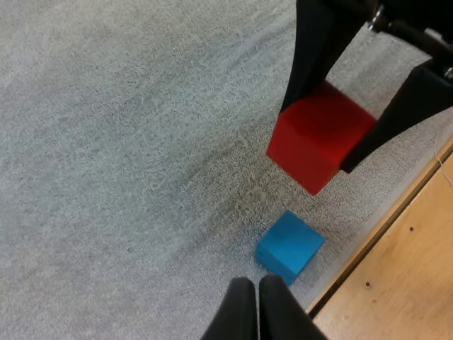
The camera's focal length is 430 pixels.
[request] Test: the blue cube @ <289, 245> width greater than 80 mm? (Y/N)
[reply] N.
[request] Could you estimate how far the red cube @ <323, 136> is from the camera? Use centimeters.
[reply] 22.4 cm.
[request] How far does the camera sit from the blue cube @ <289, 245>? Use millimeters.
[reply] 339 mm.
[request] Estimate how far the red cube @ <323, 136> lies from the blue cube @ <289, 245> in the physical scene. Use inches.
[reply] 5.4 in.
